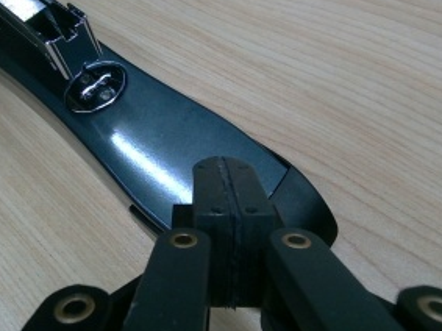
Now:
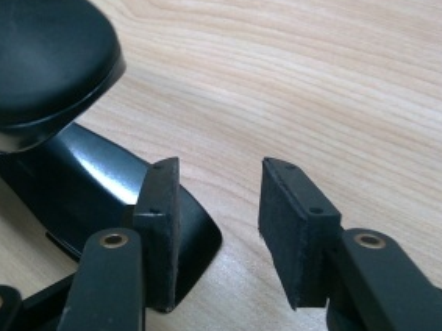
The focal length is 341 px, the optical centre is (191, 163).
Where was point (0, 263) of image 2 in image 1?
[70, 236]
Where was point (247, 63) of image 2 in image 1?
[355, 34]
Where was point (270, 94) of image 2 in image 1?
[384, 74]
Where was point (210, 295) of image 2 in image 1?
hidden
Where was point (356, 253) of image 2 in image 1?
on the gripper
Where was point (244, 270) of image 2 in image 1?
hidden
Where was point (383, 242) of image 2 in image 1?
on the gripper
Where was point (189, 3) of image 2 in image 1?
out of view
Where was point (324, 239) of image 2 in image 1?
on the gripper
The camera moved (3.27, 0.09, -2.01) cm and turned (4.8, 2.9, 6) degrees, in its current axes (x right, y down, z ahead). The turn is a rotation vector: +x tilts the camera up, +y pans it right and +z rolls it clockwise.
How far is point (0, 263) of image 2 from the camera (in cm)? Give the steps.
In image 1: (70, 236)
Lens distortion: small
Without the rotation = (70, 236) rotated by (-4.8, -2.9, -6) degrees = (57, 282)
Shift in x = 57 - 0 = 57 px
Pixels from centre = 57 - 191 = -134 px
Depth = (focal length · move right - pixels from centre · move ahead) / shift = (341 · 3.27 - (-134) · (-2.01)) / 57 = (1115.07 - 269.34) / 57 = 845.73 / 57 = 14.8 cm
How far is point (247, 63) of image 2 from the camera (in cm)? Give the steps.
In image 1: (355, 34)
Lens distortion: small
Without the rotation = (355, 34) rotated by (-4.8, -2.9, -6) degrees = (318, 53)
Shift in x = 318 - 247 = 71 px
Pixels from centre = 318 - 191 = 127 px
Depth = (focal length · move right - pixels from centre · move ahead) / shift = (341 · 3.27 - 127 · (-2.01)) / 71 = (1115.07 - (-255.27)) / 71 = 1370.34 / 71 = 19.3 cm
